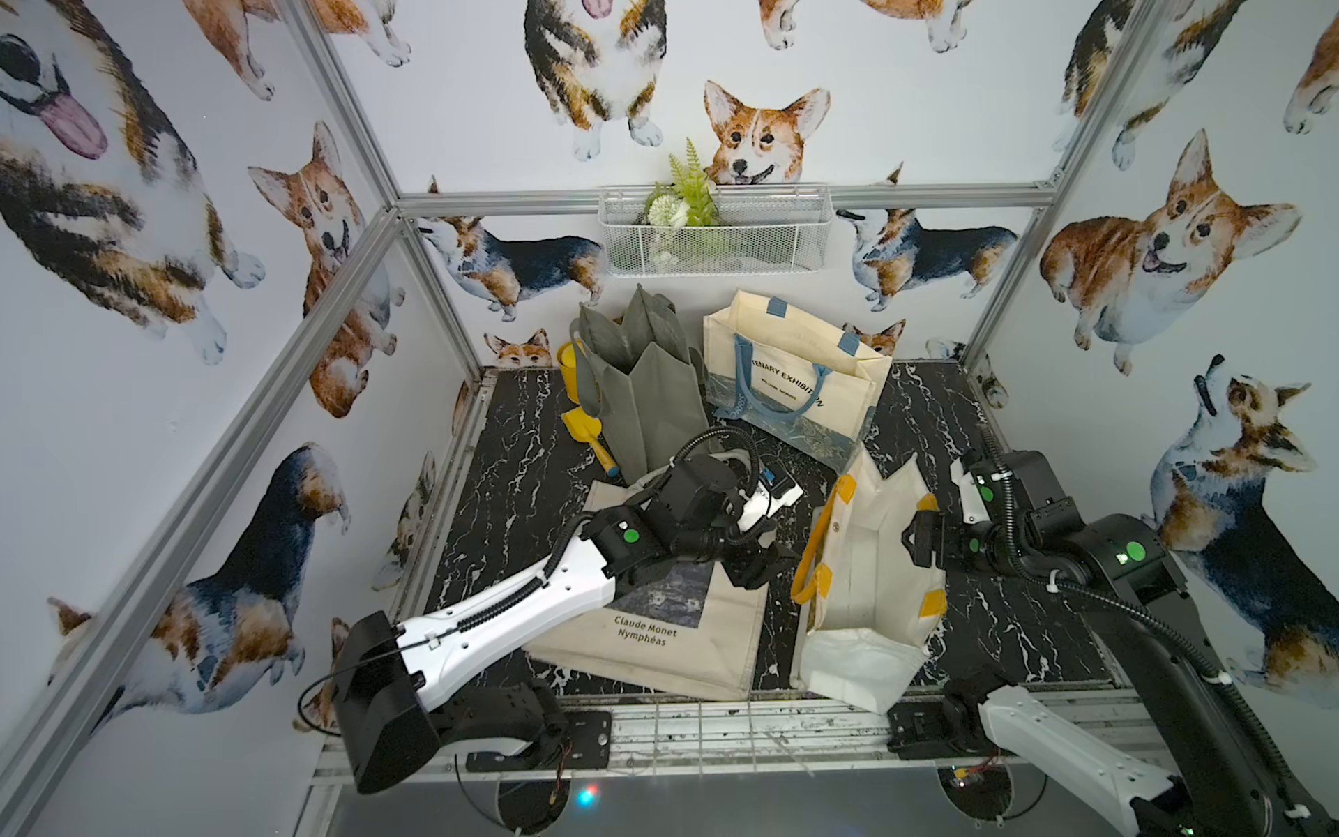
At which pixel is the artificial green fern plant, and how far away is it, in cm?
(687, 201), 83.4 cm
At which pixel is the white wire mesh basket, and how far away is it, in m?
(759, 229), 0.860 m
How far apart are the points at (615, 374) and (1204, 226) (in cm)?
85.4
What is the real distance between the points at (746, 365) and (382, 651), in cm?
74.6
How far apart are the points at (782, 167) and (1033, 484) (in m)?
0.688
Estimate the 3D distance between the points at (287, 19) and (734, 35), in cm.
61.8
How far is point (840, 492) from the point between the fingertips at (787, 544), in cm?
12.5
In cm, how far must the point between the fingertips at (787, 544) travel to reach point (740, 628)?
22.1
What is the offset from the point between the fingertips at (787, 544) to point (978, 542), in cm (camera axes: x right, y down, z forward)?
18.8, -3.6, -13.3
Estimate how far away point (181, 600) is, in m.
0.549
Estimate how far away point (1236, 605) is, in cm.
66.5
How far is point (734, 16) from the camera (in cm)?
75.6
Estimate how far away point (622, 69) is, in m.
0.805
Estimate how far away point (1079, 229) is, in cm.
92.4
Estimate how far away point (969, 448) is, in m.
1.103
